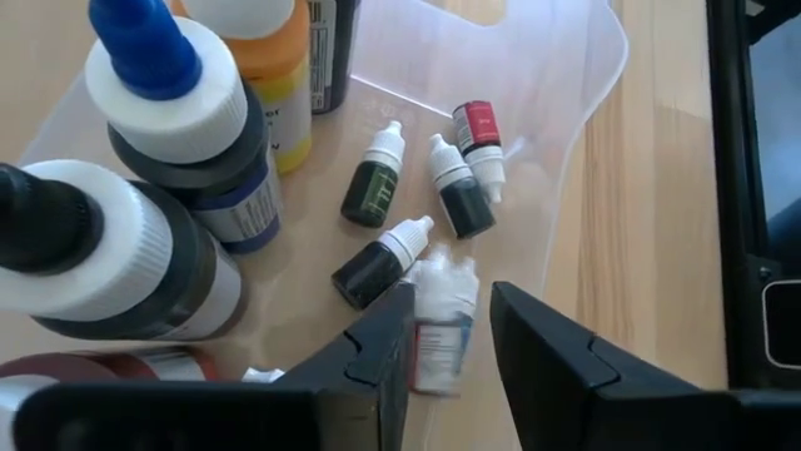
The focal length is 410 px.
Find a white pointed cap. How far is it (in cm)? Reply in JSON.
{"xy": [404, 238], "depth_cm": 16.9}
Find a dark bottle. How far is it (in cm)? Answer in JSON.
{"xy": [463, 198], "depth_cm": 17.8}
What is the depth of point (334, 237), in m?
0.180
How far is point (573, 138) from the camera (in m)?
0.229
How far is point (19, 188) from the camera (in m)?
0.057
